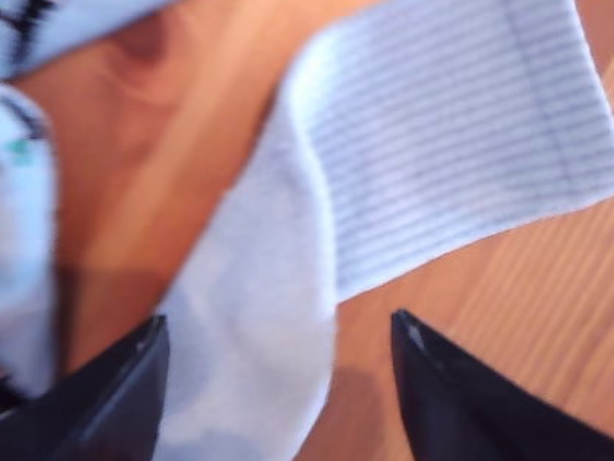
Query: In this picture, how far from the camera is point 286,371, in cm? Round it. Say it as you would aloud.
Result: Fifteen centimetres.
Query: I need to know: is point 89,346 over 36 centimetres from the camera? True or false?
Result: False.
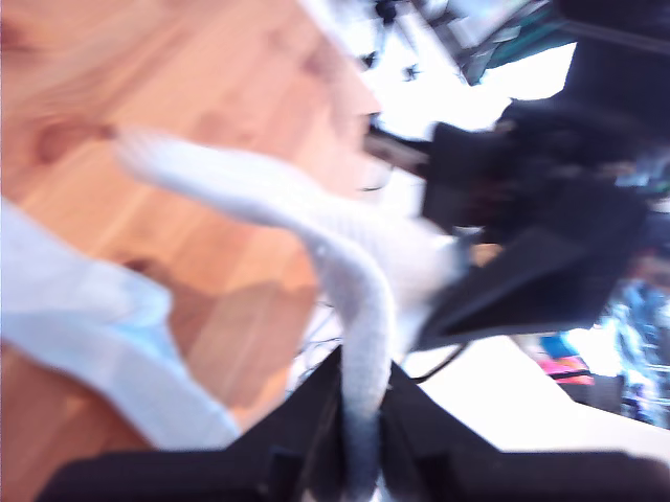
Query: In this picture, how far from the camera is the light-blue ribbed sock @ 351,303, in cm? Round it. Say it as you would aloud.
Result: Ten centimetres.
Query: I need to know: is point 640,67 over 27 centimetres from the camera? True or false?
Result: False.
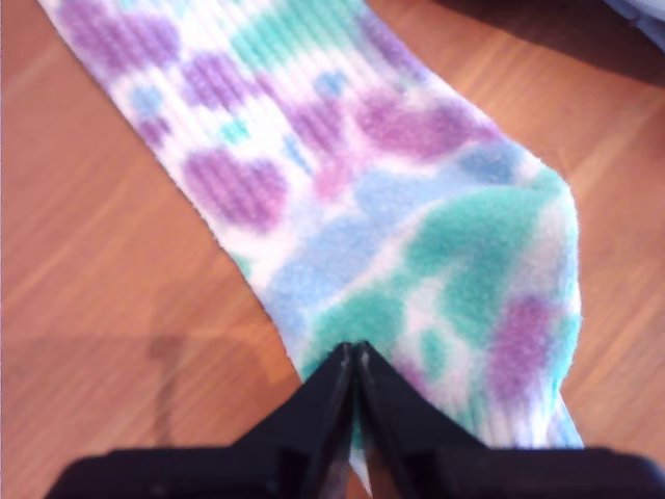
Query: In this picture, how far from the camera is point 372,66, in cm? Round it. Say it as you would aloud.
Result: Thirteen centimetres.
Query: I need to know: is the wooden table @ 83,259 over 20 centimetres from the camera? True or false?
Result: False.
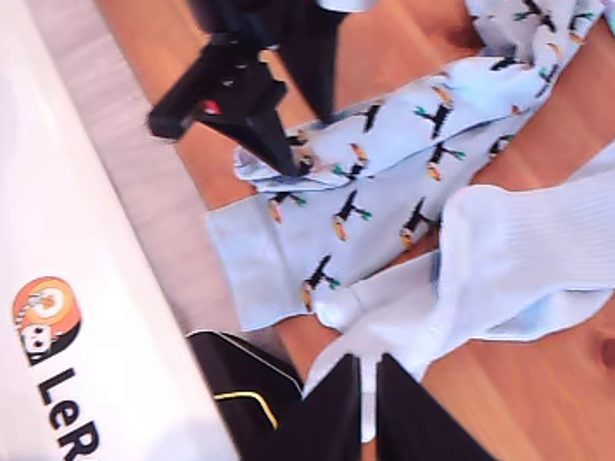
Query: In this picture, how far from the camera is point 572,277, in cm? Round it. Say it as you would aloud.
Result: Forty-one centimetres.
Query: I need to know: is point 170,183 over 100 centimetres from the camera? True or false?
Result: True.
